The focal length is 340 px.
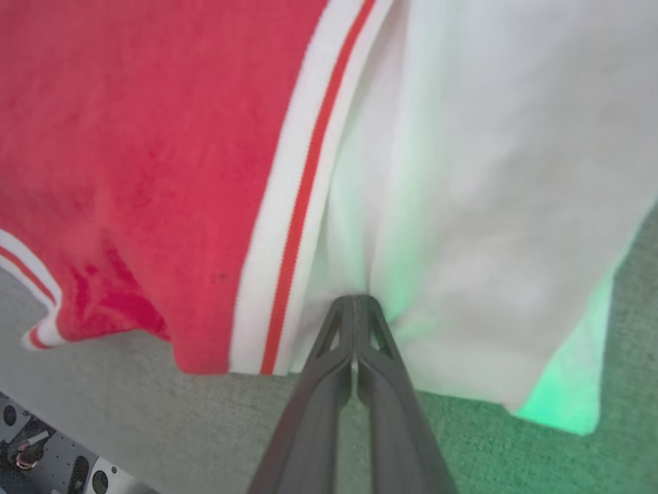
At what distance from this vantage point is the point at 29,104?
12.0cm

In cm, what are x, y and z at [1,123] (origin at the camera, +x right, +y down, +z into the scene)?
(-11.6, -4.4, 12.3)

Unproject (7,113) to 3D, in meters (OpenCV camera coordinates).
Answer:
(-0.114, -0.047, 0.123)

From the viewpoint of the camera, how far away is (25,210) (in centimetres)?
12.5

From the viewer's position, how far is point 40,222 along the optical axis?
0.123m

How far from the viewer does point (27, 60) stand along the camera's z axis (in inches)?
4.83

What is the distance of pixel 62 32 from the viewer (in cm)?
11.8

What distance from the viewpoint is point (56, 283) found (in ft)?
0.405

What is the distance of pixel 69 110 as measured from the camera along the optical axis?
0.115 metres

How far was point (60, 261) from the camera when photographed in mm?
121

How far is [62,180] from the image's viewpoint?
113mm
